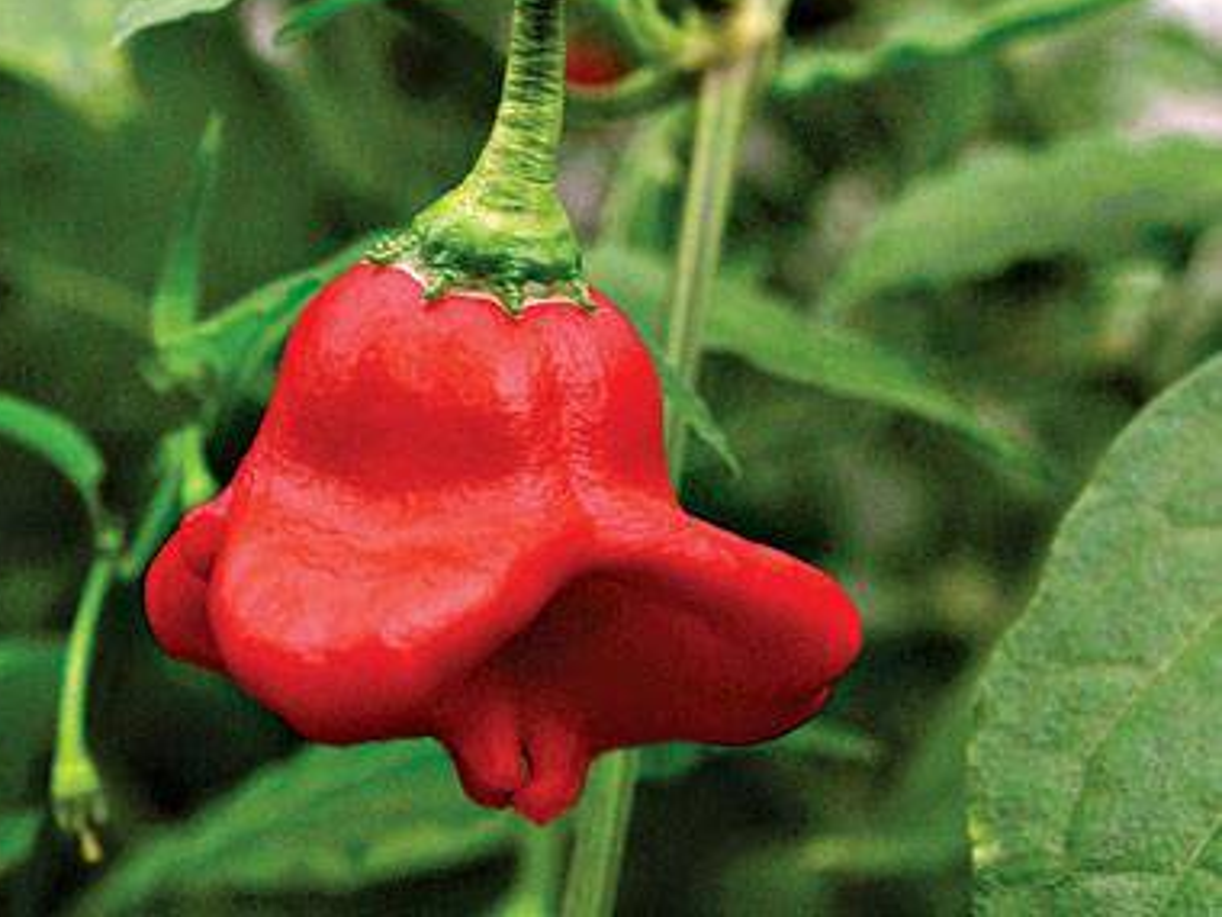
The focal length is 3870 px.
**Question:** Depth to the green leaf at (815, 355), please.
**Answer:** 39.0 centimeters

**Question:** What depth does the camera see the pepper stem at (509, 172) at?
**Answer:** 31.1 centimeters

